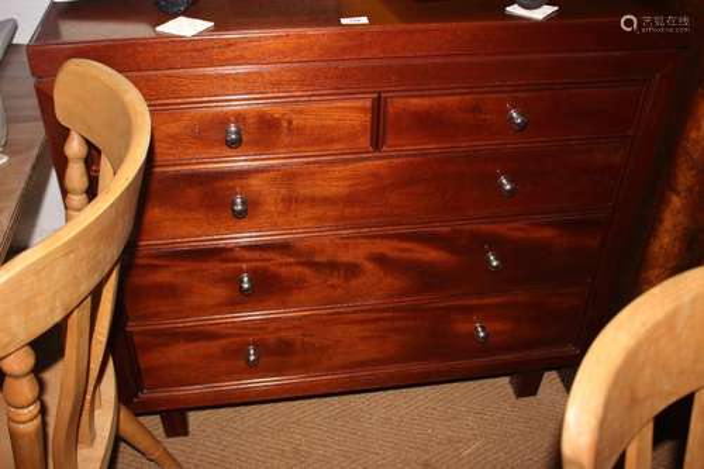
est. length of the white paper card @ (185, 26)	0.08 m.
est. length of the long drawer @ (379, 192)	0.79 m.
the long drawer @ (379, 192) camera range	1.75 m.
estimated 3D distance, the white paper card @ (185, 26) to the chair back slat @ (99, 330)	0.48 m.
